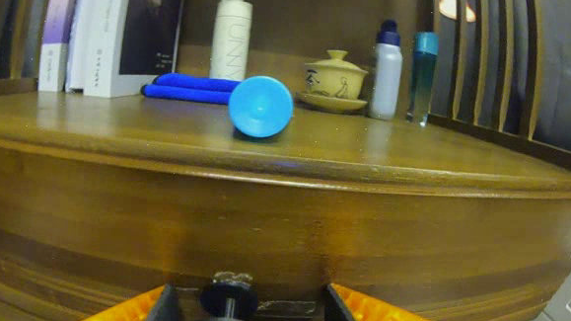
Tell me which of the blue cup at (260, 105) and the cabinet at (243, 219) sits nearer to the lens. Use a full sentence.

When the blue cup at (260, 105) and the cabinet at (243, 219) are compared by distance to the camera, the closer is the cabinet.

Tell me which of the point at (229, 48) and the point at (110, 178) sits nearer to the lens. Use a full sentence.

When the point at (229, 48) and the point at (110, 178) are compared by distance to the camera, the closer is the point at (110, 178).

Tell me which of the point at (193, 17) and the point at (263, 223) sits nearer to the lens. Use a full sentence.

When the point at (193, 17) and the point at (263, 223) are compared by distance to the camera, the closer is the point at (263, 223).

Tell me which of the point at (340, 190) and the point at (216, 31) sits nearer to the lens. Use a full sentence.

When the point at (340, 190) and the point at (216, 31) are compared by distance to the camera, the closer is the point at (340, 190).

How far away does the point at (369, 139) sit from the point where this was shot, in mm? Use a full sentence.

The point at (369, 139) sits 200 mm from the camera.

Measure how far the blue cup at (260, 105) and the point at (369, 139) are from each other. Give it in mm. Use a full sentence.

The blue cup at (260, 105) and the point at (369, 139) sit about 85 mm from each other.

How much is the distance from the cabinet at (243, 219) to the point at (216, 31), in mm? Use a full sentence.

In the real scene, the cabinet at (243, 219) and the point at (216, 31) are separated by 302 mm, point to point.

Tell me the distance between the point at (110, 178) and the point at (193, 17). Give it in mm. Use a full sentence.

Going straight from the point at (110, 178) to the point at (193, 17) covers 396 mm.

